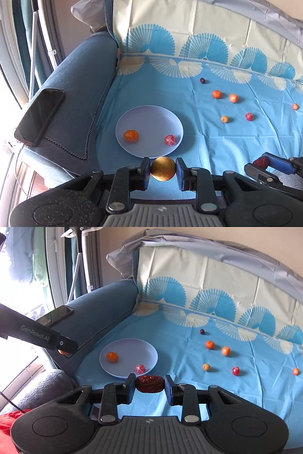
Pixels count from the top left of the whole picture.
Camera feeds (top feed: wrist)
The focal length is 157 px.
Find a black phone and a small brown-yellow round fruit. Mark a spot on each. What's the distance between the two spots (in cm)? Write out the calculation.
Black phone: at (40, 116), depth ≈ 26.7 cm
Small brown-yellow round fruit: at (163, 169), depth ≈ 12.9 cm
Offset in the image plane ≈ 27.7 cm
Depth offset = 26.7 - 12.9 = 13.8 cm
Total distance = √(offset in the image plane² + depth offset²) = √(27.7² + 13.8²) = 30.9 cm
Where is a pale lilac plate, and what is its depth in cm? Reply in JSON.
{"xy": [147, 115], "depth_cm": 50.6}
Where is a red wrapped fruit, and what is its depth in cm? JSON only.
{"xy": [170, 140], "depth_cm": 42.8}
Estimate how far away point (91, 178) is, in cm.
8.4
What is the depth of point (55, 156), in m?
0.256
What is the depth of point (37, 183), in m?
0.688
